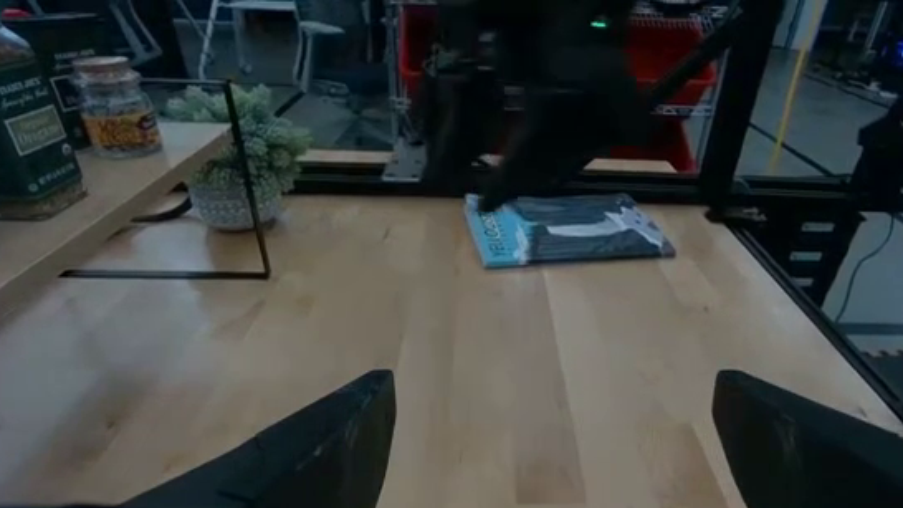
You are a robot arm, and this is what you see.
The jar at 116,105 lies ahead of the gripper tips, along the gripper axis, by 10.6 inches.
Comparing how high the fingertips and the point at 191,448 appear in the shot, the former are higher.
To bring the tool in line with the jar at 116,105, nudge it left.
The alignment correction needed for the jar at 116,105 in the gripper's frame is 10.4 inches to the left and 2.3 inches up.
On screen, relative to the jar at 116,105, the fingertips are lower.
